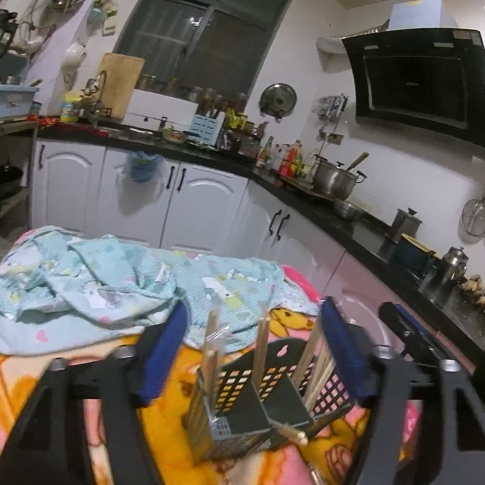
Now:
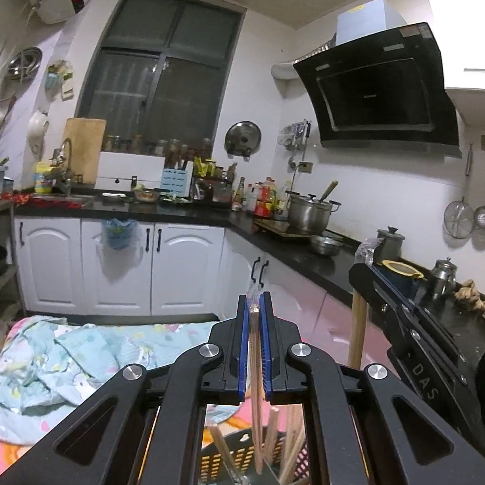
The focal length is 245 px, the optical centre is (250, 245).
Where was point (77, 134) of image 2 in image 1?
[113, 69]
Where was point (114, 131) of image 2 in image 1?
[150, 71]
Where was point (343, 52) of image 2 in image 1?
[393, 39]
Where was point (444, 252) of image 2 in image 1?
[457, 243]
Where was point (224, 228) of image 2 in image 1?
[248, 179]
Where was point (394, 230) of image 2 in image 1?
[413, 213]
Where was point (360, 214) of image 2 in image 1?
[382, 192]
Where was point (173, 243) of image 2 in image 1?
[195, 185]
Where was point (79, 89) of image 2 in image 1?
[121, 27]
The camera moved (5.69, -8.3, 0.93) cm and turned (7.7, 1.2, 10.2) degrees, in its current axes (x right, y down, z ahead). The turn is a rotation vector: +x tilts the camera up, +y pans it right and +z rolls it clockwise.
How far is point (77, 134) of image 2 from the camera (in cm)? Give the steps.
Same point in image 1: (113, 69)
Lens distortion: too large to triangulate
Depth by eye ≈ 124.3 cm
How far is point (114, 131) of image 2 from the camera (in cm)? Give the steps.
Same point in image 1: (150, 71)
Lens distortion: too large to triangulate
Depth by eye ≈ 149.5 cm
